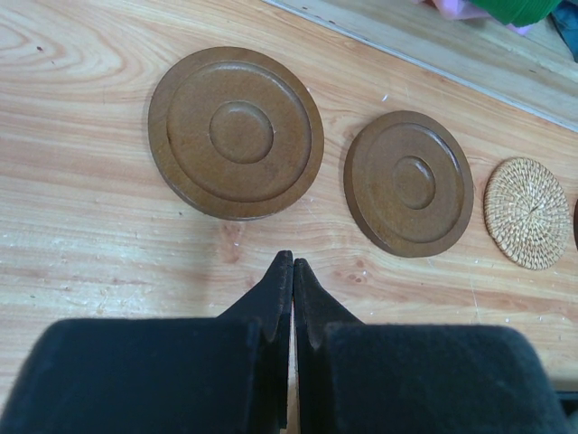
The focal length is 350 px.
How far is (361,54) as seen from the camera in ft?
0.879

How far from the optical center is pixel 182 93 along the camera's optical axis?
0.208 metres

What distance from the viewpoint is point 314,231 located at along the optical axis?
23.7 cm

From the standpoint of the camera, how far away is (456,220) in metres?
0.267

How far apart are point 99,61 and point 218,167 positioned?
3.60 inches

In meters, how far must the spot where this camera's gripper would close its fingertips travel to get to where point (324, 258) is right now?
0.091

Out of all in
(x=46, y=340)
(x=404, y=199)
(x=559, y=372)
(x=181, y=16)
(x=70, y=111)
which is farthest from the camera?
(x=559, y=372)

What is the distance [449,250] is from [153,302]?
8.51 inches

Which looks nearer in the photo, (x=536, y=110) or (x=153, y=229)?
(x=153, y=229)

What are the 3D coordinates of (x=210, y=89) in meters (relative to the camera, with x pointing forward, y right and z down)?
(0.215, -0.051, -0.080)

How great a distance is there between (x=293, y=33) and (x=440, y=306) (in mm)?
227

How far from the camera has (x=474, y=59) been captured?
267 mm

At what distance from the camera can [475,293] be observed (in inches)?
10.98

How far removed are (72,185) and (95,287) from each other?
0.057 metres

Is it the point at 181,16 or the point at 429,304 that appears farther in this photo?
the point at 429,304

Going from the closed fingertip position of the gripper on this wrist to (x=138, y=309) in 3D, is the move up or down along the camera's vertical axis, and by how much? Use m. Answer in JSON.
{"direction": "down", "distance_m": 0.031}

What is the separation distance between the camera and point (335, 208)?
0.803ft

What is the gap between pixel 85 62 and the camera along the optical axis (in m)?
0.200

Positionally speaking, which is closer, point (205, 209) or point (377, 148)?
point (205, 209)

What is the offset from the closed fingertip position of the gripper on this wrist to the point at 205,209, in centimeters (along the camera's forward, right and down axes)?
(5.6, -5.1, -2.5)

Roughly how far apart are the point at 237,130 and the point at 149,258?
93 mm

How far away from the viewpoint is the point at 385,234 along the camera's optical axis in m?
0.245

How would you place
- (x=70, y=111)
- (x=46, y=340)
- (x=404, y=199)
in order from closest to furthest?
(x=46, y=340)
(x=70, y=111)
(x=404, y=199)

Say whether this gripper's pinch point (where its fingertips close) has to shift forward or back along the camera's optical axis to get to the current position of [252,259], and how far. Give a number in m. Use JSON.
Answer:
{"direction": "forward", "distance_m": 0.071}

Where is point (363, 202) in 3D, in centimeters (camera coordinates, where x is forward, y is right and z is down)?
(24.2, 4.7, -1.2)

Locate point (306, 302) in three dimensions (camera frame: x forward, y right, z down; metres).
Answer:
(0.093, 0.003, 0.021)

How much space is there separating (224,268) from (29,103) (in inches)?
5.48
